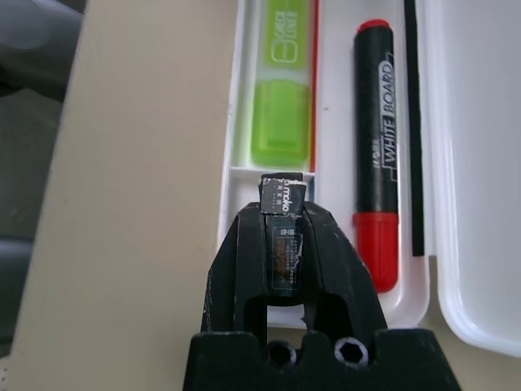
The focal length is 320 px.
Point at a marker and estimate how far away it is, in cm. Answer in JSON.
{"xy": [377, 158], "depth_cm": 13.8}
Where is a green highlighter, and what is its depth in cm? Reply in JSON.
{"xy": [281, 130], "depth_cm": 14.3}
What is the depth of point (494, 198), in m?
0.117
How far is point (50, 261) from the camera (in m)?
0.133
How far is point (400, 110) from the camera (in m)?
0.149
